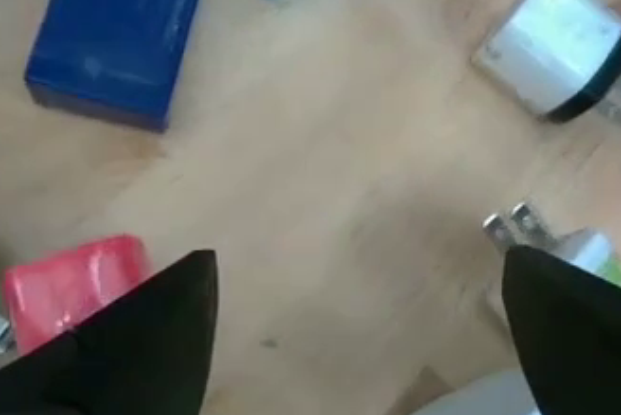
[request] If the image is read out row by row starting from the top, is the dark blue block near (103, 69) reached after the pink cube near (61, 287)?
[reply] no
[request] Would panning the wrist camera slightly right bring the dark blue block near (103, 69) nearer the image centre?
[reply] no
